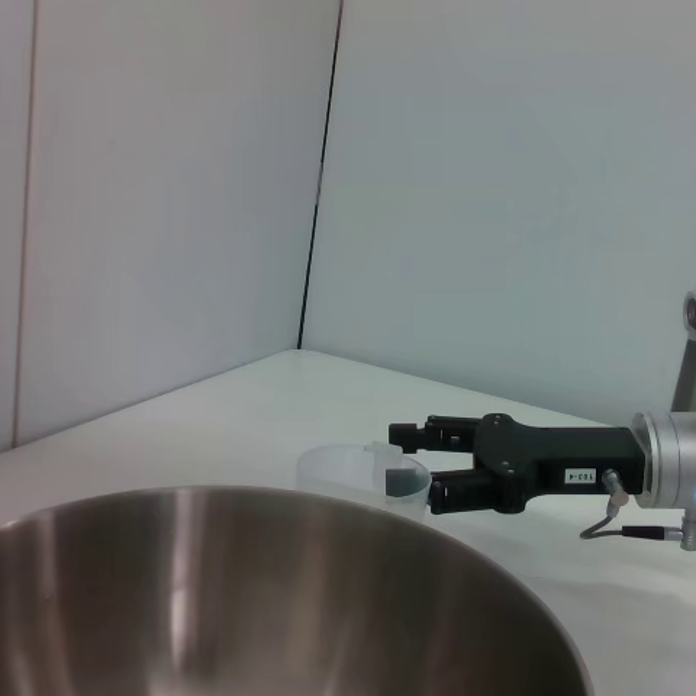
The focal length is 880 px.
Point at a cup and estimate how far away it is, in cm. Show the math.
Pixel: (344, 467)
Endpoints: (300, 456), (428, 488)
Size in the image = sqrt((428 - 300)^2 + (488 - 456)^2) = 132 px
Actual size ≈ 7.2 cm
Distance from the camera = focal length * actual size / size in the image = 880 * 7.2 / 132 = 48.0 cm
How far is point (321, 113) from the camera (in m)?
0.902
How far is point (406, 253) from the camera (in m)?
0.933
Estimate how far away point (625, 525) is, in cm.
63.4
